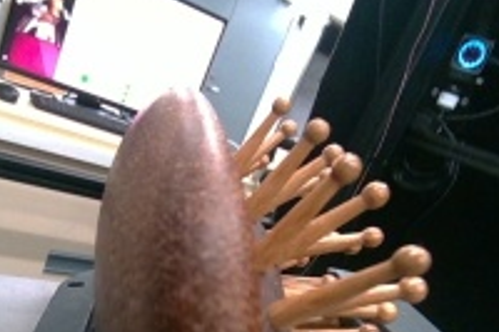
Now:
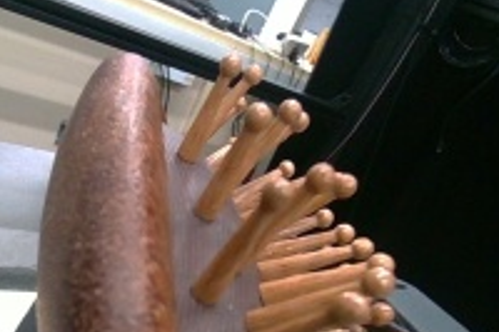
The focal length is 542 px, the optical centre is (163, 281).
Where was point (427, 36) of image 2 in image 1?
[379, 166]
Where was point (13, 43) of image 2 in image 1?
[3, 189]
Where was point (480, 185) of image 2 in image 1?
[444, 298]
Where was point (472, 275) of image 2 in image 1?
out of view
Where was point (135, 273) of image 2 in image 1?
moved
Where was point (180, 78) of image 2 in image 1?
hidden
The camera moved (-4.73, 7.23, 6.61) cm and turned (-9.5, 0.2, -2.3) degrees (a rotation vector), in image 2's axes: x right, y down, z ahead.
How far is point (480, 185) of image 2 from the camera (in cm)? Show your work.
Same point in image 1: (444, 298)
Lens distortion: small
Without the rotation = (444, 298) rotated by (9.5, -0.2, 2.3) degrees = (444, 219)
Shift in x = 444 - 480 = -36 px
Pixels from centre = 444 - 163 = 281 px
Depth = (focal length * move right - pixels from centre * move ahead) / shift = (542 * (-4.73) - 281 * 6.61) / (-36) = (-2563.66 - 1857.41) / (-36) = -4421.07 / (-36) = 122.8 cm
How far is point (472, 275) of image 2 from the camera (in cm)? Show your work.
Same point in image 1: out of view, so can't triangulate
Estimated depth ≈ 124.4 cm
